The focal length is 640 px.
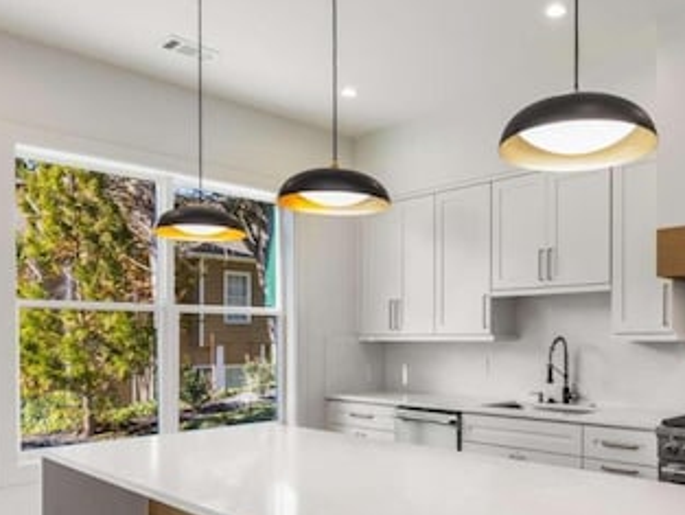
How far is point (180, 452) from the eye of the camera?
2458 mm

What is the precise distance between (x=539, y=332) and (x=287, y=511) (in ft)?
9.67

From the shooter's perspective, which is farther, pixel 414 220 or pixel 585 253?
pixel 414 220

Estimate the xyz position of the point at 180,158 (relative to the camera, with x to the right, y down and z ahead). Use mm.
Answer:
(-979, -595, 4458)

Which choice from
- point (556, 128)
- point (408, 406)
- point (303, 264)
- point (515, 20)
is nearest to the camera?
point (556, 128)

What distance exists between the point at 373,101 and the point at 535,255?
1592mm

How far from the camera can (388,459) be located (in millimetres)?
2157

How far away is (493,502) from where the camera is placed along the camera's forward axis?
1.56 meters

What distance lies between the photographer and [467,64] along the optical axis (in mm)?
3884

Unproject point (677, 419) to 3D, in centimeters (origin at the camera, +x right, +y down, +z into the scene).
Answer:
(166, 80, 286)

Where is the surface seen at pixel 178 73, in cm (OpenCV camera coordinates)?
(-94, -108, 432)

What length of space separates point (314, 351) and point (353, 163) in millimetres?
1597

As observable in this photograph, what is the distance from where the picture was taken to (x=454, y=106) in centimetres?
454

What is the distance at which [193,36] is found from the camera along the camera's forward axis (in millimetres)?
3798

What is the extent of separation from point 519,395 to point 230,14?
9.28ft

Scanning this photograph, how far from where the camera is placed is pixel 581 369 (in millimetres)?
3839

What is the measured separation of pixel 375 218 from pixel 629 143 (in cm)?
357

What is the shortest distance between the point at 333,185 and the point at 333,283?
2.98 metres

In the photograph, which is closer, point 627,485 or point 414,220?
point 627,485

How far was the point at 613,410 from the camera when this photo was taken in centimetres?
347

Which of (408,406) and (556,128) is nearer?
(556,128)

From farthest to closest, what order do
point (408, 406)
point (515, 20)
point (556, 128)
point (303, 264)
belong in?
1. point (303, 264)
2. point (408, 406)
3. point (515, 20)
4. point (556, 128)

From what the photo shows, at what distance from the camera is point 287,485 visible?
185 cm
